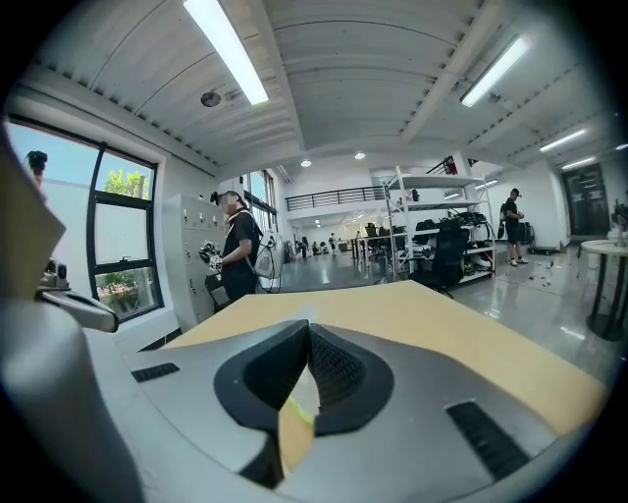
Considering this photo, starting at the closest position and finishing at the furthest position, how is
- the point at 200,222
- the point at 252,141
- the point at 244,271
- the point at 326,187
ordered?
the point at 244,271 < the point at 200,222 < the point at 252,141 < the point at 326,187

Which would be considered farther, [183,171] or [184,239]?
[183,171]

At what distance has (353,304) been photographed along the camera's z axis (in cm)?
60.1

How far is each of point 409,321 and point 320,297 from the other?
0.428 meters

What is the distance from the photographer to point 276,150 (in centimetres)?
227.2

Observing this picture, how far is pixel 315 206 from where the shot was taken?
4752mm

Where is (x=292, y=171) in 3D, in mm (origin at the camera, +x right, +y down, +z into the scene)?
(-674, -2840, 4828)

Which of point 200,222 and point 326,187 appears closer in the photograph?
point 200,222

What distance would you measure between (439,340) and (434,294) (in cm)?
32.4

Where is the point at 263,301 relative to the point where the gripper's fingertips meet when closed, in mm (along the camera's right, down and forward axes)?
(-253, 208, 645)

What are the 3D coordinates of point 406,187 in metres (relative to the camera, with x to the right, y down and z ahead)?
(1.598, -1.099, 2.147)

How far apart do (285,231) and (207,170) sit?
3008 mm

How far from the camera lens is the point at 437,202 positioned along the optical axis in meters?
1.711

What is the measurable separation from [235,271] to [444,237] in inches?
93.68

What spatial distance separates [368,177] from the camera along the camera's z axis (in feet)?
14.784

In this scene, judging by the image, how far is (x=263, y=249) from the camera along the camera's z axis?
119.8 cm

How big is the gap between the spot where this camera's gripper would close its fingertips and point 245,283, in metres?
1.163

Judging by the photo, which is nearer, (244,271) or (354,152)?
(244,271)

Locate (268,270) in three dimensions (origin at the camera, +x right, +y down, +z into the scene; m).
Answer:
(-0.363, 0.154, 1.202)

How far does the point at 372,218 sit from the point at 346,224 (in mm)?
917

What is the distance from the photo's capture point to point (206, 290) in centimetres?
170.8

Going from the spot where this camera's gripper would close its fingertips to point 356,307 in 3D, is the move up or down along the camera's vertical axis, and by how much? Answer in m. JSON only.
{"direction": "down", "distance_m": 0.171}

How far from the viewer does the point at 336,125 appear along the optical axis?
6.141ft

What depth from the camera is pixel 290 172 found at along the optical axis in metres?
4.854

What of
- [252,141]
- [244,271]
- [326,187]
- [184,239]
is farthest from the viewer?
[326,187]

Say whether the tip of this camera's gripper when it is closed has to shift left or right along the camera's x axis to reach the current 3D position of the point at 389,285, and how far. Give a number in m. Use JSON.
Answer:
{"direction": "right", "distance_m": 0.429}

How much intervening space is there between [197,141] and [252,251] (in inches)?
86.46
